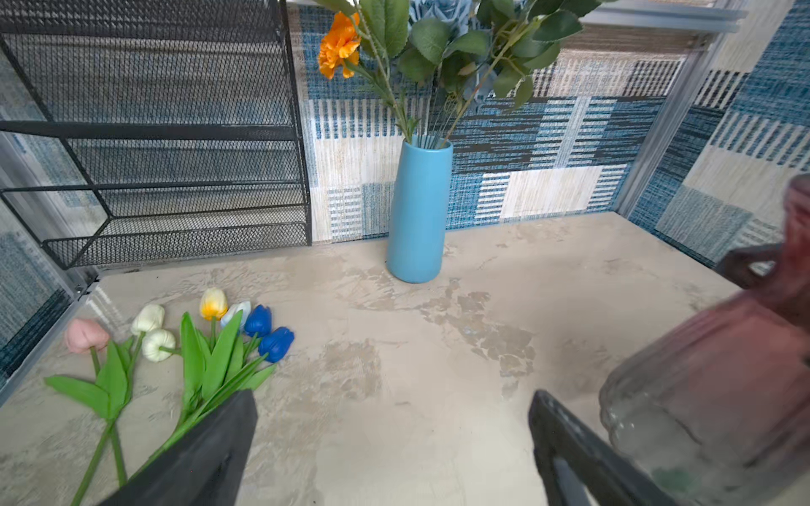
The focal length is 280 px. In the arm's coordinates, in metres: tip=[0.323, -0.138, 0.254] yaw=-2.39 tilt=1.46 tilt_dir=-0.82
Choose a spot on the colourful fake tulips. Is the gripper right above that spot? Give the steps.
Colourful fake tulips: pixel (210, 350)
Going straight down, the gripper lands: below the picture
Gap right in the picture ≈ -0.209 m
Gap up in the picture ≈ 0.182 m
Picture right, in the arm's axes = (cos(yaw), sin(yaw)) = (cos(-2.39), sin(-2.39)) = (-0.731, -0.683)
Picture up, in the arm's axes = (-sin(yaw), cos(yaw)) = (0.683, -0.731)
Move = gap right · picture right + gap up · picture up = -0.209 · (-0.731, -0.683) + 0.182 · (0.683, -0.731) = (0.277, 0.010) m
Target = tip + move = (0.323, -0.138) + (0.277, 0.010) = (0.600, -0.128) m
Distance to move = √(0.277² + 0.010²) = 0.277 m
Lined up (within 0.02 m)? 0.277 ≥ 0.02, so no
